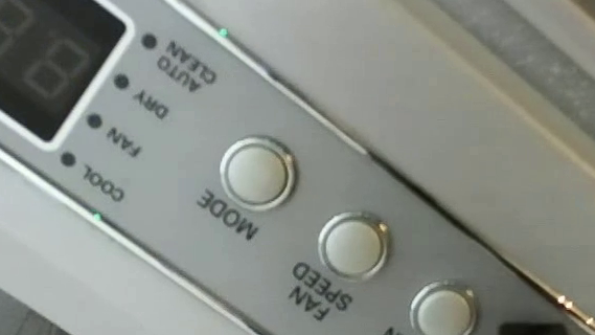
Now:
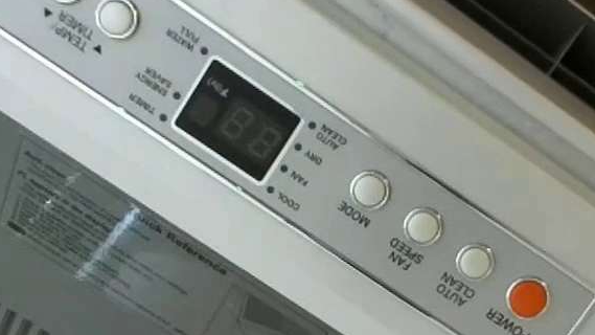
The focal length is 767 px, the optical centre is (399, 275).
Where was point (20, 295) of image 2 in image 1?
out of view
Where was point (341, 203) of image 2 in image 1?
[204, 194]
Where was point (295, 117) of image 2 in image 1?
[116, 23]
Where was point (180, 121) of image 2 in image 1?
out of view
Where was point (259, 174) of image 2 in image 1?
[47, 128]
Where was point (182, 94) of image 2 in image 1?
out of view
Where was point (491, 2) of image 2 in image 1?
out of view
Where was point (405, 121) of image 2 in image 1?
[329, 47]
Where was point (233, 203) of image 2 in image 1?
out of view
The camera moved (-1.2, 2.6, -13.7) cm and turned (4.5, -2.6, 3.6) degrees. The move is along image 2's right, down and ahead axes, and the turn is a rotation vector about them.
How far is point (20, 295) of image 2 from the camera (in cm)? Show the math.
Match in image 1: out of view, so can't triangulate
Depth ≈ 37.7 cm
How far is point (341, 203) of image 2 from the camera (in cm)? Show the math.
Match in image 1: (204, 194)
Lens distortion: small
Without the rotation = (204, 194) rotated by (-4.5, 2.6, -3.6) degrees = (239, 266)
Shift in x = 239 - 341 = -102 px
Pixels from centre = 239 - 399 = -160 px
Depth = (focal length · move right - pixels from centre · move ahead) / shift = (767 · (-1.2) - (-160) · (-13.7)) / (-102) = (-920.4 - 2192) / (-102) = -3112.4 / (-102) = 30.5 cm
